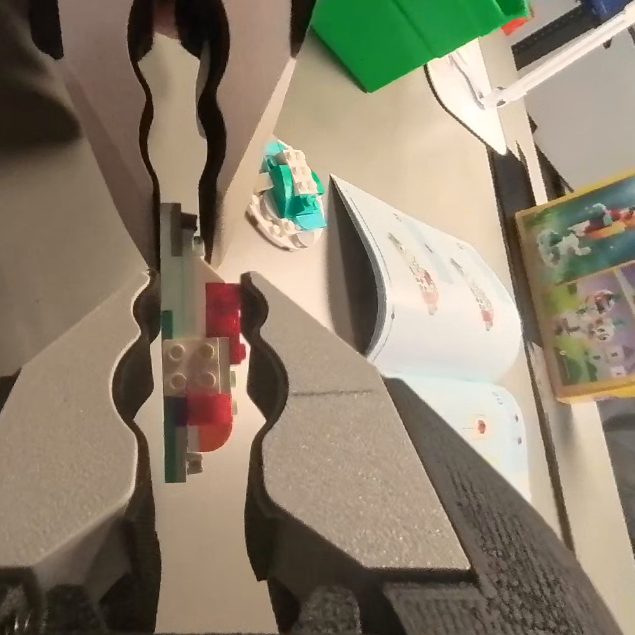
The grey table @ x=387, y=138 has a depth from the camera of 40.5 cm.
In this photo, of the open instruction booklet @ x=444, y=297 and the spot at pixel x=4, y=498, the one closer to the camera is the spot at pixel x=4, y=498.
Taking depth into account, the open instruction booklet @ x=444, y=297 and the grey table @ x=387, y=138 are 14.1 cm apart.
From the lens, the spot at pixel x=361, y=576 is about 6.6 cm away.
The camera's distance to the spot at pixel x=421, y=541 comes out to 7.1 cm.
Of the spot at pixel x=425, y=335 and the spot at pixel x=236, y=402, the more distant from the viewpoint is the spot at pixel x=425, y=335.
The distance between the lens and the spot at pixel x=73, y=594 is 5.4 cm.
